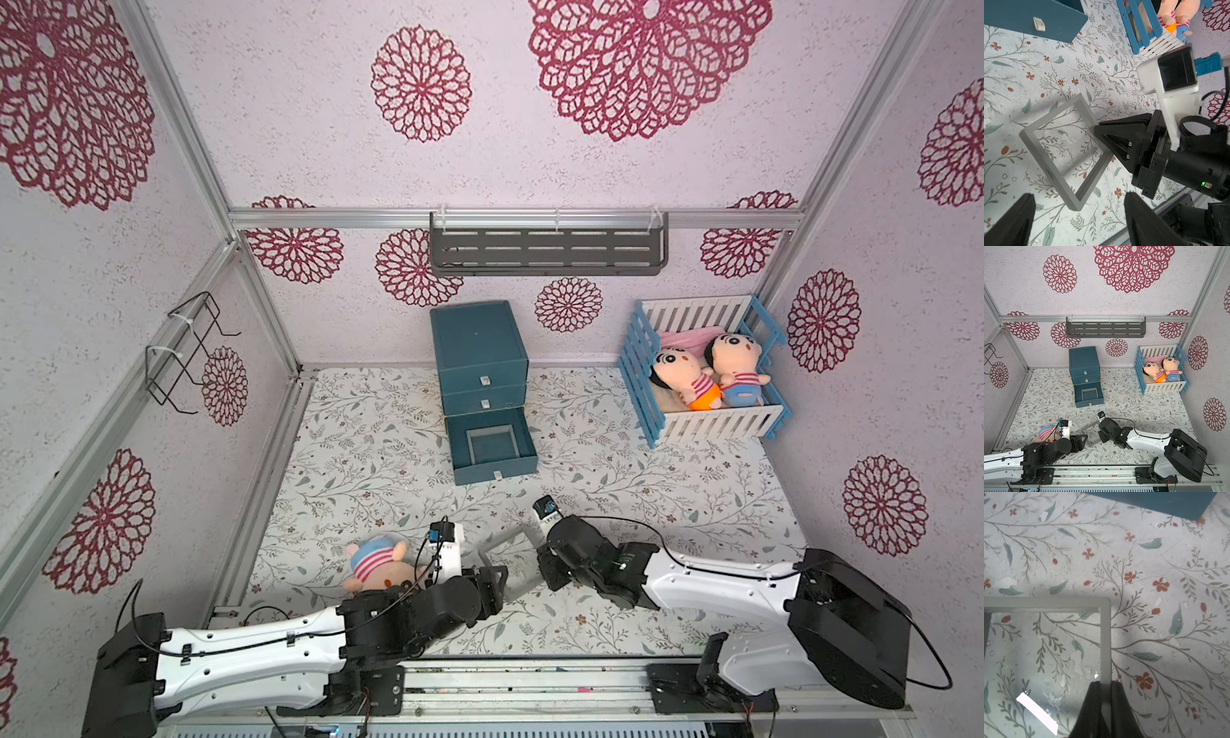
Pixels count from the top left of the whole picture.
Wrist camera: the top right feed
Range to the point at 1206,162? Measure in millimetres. 161 millimetres
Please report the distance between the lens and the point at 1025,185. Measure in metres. 0.166 metres
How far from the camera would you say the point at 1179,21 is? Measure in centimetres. 57.2 centimetres
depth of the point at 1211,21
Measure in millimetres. 658 millimetres
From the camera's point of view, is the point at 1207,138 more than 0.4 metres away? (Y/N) N
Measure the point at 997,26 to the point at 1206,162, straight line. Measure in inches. 13.1 inches
